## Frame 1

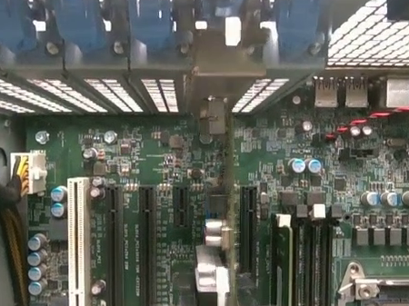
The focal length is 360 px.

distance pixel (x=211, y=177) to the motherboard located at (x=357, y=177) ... 9.1cm
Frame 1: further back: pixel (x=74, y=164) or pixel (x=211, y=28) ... Pixel (x=74, y=164)
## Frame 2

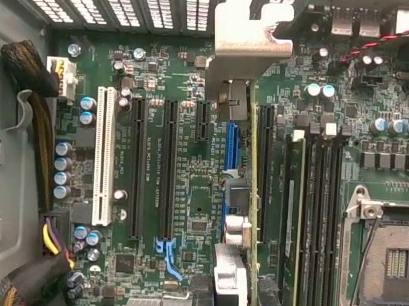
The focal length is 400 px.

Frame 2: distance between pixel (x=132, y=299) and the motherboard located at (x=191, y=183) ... 8.4cm
